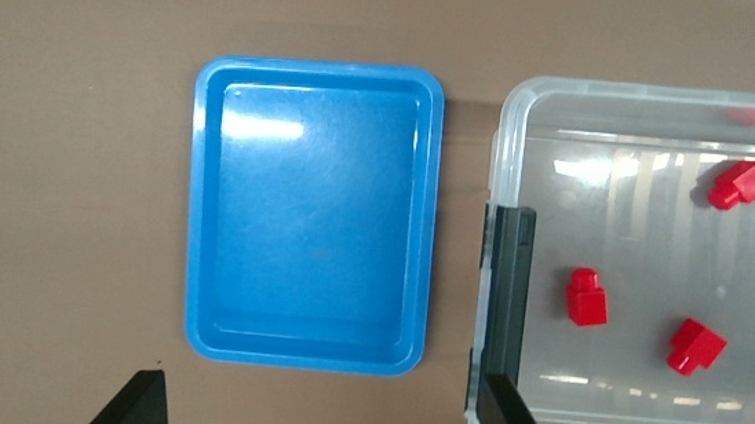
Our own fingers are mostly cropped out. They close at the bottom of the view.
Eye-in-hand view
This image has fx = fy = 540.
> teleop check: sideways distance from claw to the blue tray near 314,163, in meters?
0.038 m left
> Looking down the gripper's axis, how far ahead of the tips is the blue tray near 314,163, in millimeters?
440 mm
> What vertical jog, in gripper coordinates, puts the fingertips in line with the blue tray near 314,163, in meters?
0.068 m up
